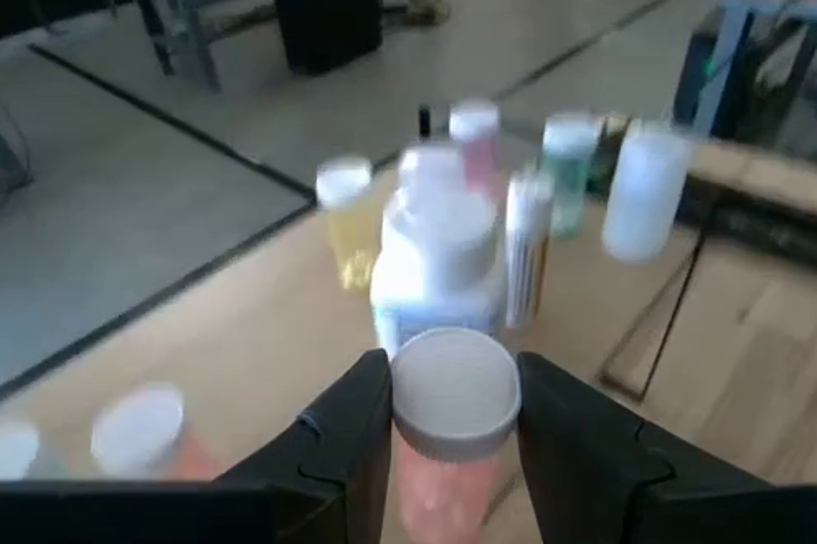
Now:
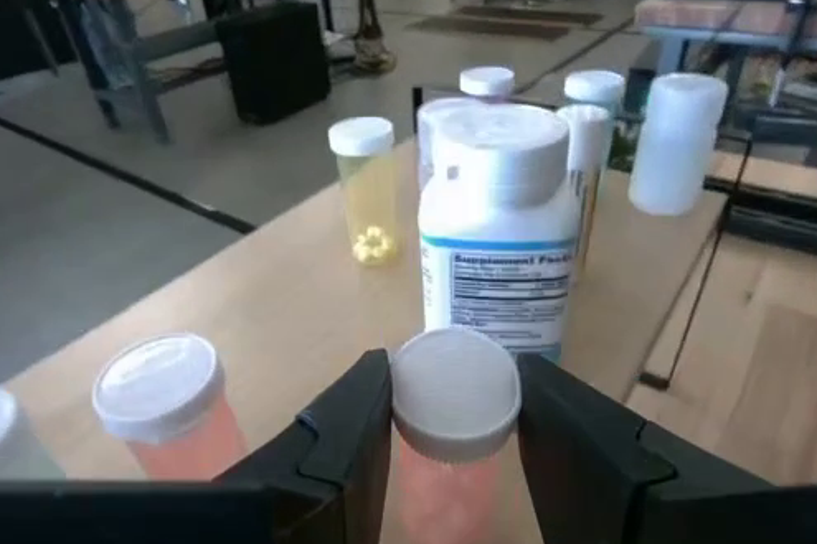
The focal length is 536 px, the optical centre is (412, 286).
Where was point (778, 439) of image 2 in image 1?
[737, 461]
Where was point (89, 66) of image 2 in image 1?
[146, 9]
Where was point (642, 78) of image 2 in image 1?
[707, 47]
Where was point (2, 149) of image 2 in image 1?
[64, 91]
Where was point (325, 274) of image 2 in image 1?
[314, 299]
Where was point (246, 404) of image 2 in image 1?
[232, 420]
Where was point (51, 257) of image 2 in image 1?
[108, 202]
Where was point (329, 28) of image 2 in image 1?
out of view
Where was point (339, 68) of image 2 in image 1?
[391, 18]
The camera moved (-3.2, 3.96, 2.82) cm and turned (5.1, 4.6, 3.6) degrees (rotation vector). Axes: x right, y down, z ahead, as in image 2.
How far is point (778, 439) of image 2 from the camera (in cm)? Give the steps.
Match in image 1: (737, 461)
Lens distortion: small
Corrected for the turn = (737, 461) rotated by (-5.1, -4.6, -3.6) degrees = (701, 487)
Parallax in x = 701 - 778 = -77 px
Pixels from centre = 701 - 412 = 289 px
Depth = (focal length * move right - pixels from centre * move ahead) / parallax = (536 * (-3.2) - 289 * 2.82) / (-77) = (-1715.2 - 814.98) / (-77) = -2530.18 / (-77) = 32.9 cm
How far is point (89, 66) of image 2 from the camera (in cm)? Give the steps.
Match in image 1: (146, 9)
Lens distortion: small
Corrected for the turn = (146, 9) rotated by (-5.1, -4.6, -3.6) degrees = (86, 74)
Parallax in y = 74 - 66 = 8 px, too small to triangulate
Depth: about 296.0 cm
